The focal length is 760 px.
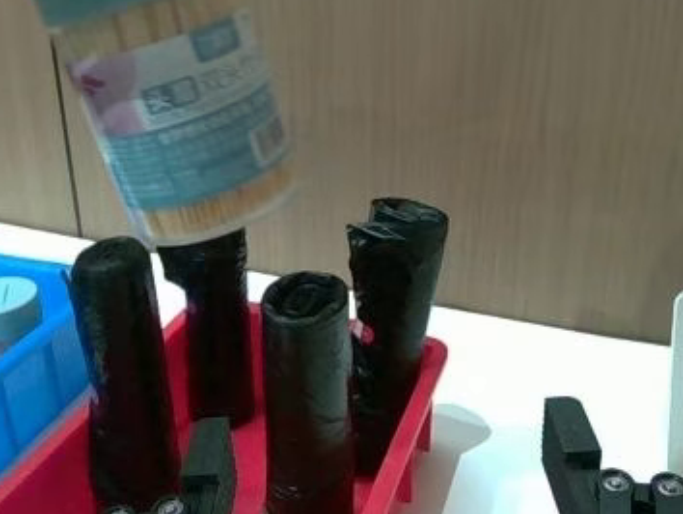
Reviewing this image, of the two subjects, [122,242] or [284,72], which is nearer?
[122,242]

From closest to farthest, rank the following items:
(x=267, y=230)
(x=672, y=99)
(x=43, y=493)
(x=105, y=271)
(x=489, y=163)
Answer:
(x=105, y=271)
(x=43, y=493)
(x=672, y=99)
(x=489, y=163)
(x=267, y=230)

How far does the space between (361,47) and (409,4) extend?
52 mm

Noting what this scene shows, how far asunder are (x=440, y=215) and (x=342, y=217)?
0.777 ft

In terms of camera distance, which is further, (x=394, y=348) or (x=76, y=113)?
(x=76, y=113)

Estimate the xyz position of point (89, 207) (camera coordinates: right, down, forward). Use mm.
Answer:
(-246, -49, 752)

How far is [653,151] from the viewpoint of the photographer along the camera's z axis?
540mm

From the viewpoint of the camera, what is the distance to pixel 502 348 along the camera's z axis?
23.83 inches

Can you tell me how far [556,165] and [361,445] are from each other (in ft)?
0.856

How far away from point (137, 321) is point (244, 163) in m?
0.208

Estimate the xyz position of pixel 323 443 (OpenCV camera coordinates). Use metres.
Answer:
(-0.008, 0.086, 0.362)

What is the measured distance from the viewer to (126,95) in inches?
6.92

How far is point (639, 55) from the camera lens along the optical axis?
514mm

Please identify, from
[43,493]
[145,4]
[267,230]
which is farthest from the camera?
[267,230]

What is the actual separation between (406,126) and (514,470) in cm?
27.1

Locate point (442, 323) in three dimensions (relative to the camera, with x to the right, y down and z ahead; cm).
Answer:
(8.5, 5.5, 63.9)

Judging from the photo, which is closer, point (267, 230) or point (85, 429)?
point (85, 429)

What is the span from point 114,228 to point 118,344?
1.311 ft

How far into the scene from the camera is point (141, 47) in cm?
17.1

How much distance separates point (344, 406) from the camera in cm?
36.2

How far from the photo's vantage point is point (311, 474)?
36.8cm

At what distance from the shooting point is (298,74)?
2.016 feet

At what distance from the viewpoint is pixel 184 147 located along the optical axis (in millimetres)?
182
